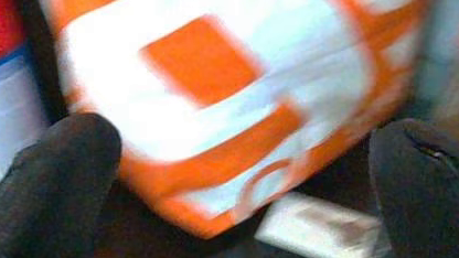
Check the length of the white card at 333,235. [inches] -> about 3.3 in
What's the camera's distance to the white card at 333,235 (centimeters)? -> about 35.3 cm
